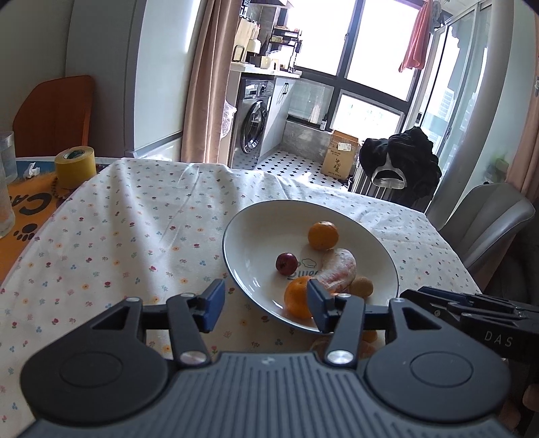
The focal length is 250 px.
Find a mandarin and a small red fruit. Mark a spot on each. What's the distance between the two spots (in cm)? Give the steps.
Mandarin: pixel (322, 235), depth ≈ 31.3 cm
Small red fruit: pixel (286, 263), depth ≈ 27.3 cm
Offset across the image ≈ 5.7 cm
Depth offset = 31.3 - 27.3 = 4.0 cm
Straight-line distance = √(offset across the image² + depth offset²) = √(5.7² + 4.0²) = 7.0 cm
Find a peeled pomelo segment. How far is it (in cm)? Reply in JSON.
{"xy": [339, 270], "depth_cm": 27.4}
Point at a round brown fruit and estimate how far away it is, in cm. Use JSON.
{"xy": [361, 287], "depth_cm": 25.7}
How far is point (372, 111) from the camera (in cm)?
238.7
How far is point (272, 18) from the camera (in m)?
2.046
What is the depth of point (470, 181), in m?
0.979
